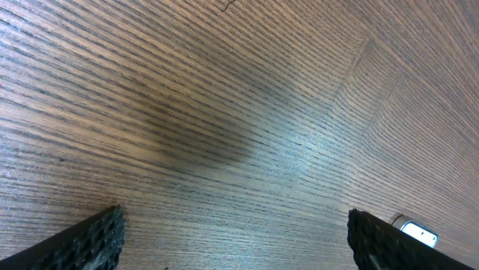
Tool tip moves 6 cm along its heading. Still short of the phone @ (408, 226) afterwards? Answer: Yes.
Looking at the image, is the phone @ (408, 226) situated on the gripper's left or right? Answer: Right, that's it.
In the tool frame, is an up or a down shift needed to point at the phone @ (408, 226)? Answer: It's down.
